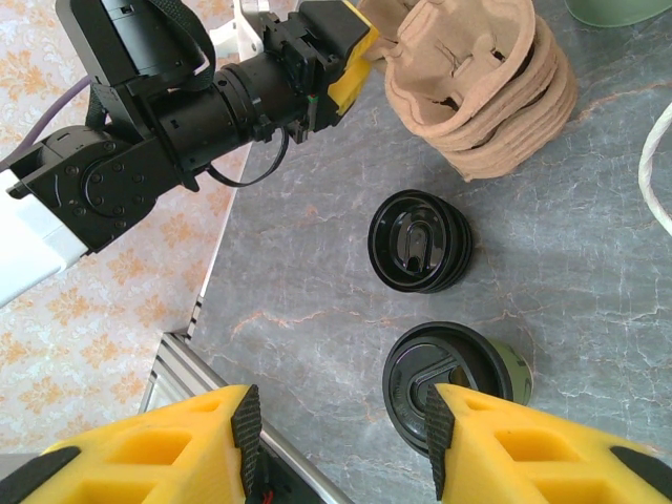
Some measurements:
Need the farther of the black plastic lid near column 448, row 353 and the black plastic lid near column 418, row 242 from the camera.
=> the black plastic lid near column 418, row 242
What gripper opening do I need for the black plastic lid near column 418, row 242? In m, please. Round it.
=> about 0.09 metres
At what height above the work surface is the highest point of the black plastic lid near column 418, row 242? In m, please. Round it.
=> about 0.07 metres
